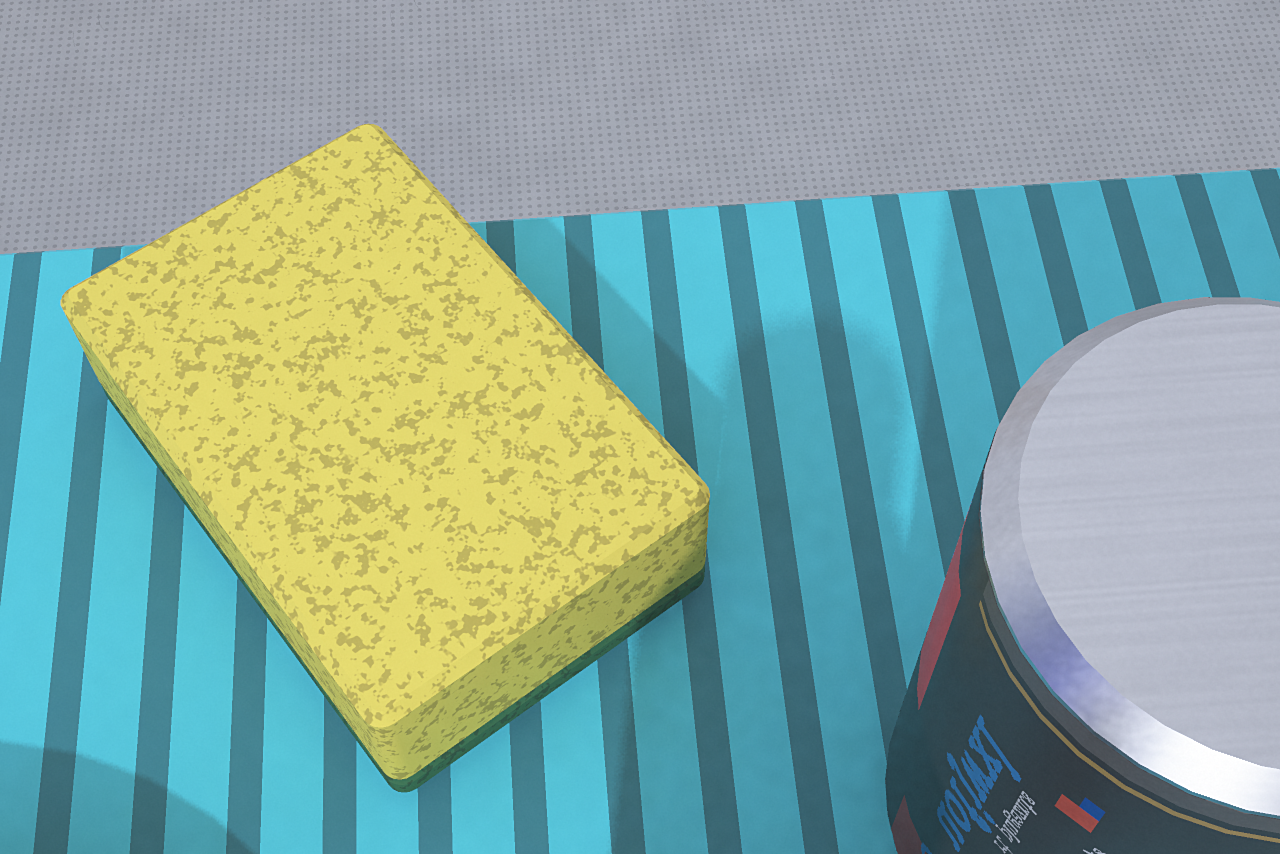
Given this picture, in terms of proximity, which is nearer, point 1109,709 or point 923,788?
point 1109,709

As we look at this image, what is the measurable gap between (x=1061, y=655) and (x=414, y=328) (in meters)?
0.153

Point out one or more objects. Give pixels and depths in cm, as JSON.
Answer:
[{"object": "sponge", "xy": [393, 448], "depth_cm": 30.6}]

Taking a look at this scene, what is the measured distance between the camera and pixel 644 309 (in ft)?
1.196

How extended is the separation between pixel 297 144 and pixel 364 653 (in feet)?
4.256

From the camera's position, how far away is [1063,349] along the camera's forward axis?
0.231m

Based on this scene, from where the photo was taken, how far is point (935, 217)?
1.236 ft

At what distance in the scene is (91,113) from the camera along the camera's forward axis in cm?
154.3

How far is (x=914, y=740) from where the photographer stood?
27.2 centimetres

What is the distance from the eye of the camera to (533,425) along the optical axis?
1.013 feet

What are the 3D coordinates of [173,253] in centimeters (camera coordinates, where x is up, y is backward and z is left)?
(3.3, -32.9, 8.9)

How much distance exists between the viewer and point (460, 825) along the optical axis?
30.7 cm

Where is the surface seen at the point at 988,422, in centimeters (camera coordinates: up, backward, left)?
(0.1, -35.0, -7.1)

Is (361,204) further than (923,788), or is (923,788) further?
(361,204)

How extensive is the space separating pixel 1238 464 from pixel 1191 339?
0.019m

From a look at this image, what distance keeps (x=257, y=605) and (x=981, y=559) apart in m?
0.162

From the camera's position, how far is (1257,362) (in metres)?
0.226

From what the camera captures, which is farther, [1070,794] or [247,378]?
[247,378]
